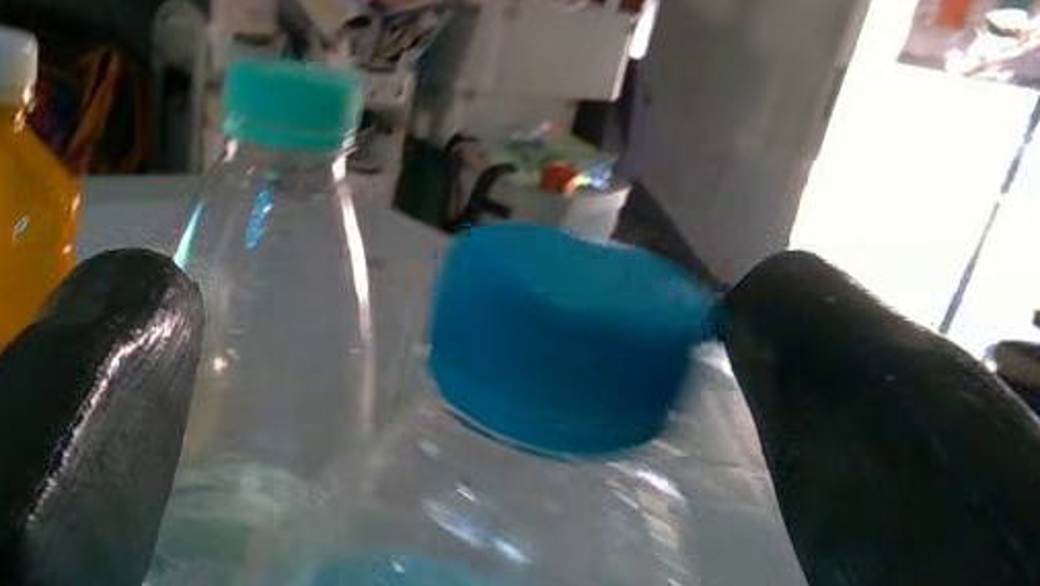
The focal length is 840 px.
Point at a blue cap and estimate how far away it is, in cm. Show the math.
Position in the image: (560, 332)
Opposite edges: (432, 310), (685, 376)
Size in the image = √((685 - 432)² + (376 - 310)²) = 261 px
Actual size ≈ 2.7 cm
Distance = focal length · actual size / size in the image = 840 · 2.7 / 261 = 8.7 cm
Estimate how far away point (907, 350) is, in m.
0.07
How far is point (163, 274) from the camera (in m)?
0.09
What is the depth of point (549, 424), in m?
0.08
